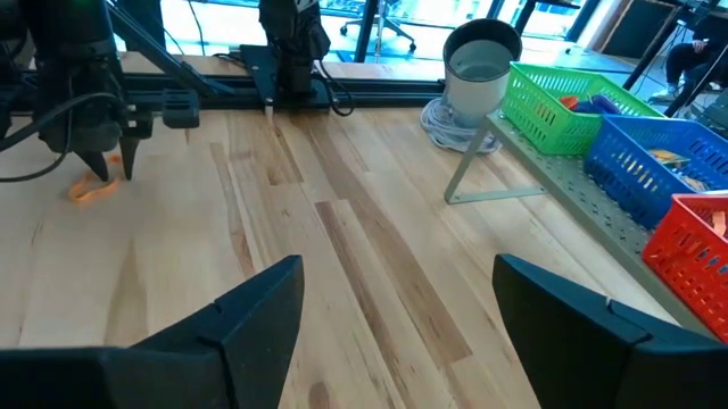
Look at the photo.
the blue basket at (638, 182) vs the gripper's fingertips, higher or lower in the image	higher
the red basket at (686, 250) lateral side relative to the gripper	right
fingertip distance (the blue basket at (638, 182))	32.1 cm
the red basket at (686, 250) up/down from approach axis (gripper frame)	down: 6.8 cm
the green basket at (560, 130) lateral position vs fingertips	right: 17.7 cm
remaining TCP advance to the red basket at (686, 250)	13.8 cm
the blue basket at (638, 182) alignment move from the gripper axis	right: 23.0 cm, down: 4.2 cm
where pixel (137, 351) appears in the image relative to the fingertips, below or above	below
